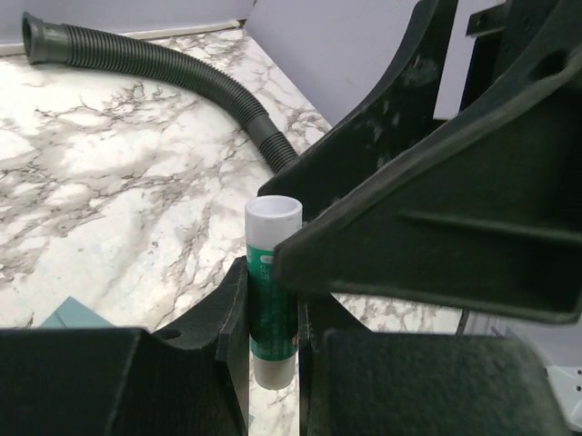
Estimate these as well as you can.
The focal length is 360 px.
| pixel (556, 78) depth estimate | 8 cm. |
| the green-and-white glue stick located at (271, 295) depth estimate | 12 cm. |
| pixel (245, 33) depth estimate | 74 cm. |
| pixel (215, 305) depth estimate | 10 cm. |
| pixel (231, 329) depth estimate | 8 cm. |
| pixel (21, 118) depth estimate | 39 cm. |
